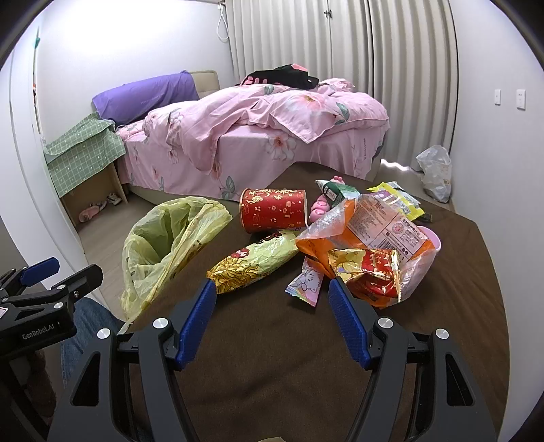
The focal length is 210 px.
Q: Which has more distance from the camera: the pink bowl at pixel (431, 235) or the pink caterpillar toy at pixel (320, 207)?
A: pink caterpillar toy
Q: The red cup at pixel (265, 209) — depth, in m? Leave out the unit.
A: 0.272
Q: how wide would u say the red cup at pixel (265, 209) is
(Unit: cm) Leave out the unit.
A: 5.4
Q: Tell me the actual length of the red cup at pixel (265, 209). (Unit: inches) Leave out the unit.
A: 3.5
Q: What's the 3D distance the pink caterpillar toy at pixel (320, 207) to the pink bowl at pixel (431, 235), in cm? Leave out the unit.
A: 18.3
